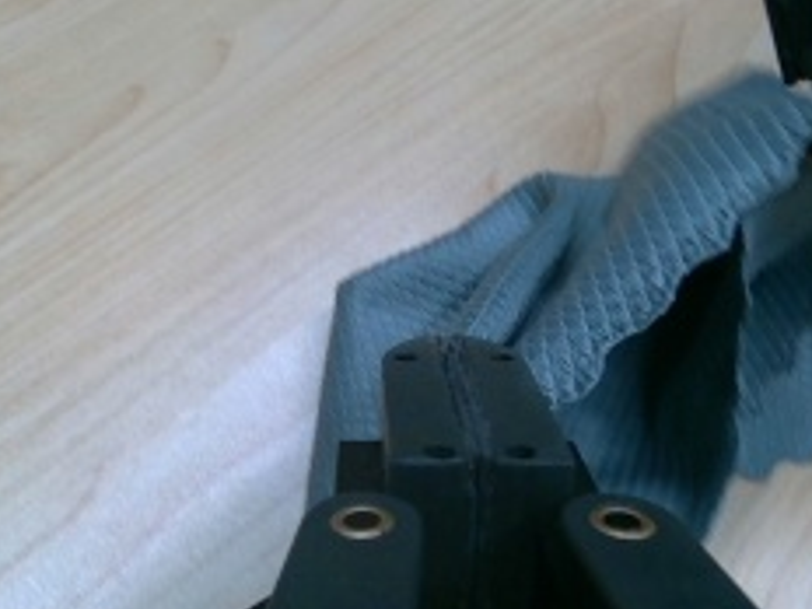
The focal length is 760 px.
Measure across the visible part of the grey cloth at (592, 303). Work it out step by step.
Real span ≈ 9.3 cm
Opposite edges: (530, 179), (706, 530)
Apparent span = √((706 - 530)² + (530 - 179)²) = 393 px
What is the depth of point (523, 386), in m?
0.095
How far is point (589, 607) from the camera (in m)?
0.065
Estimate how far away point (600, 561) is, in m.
0.066
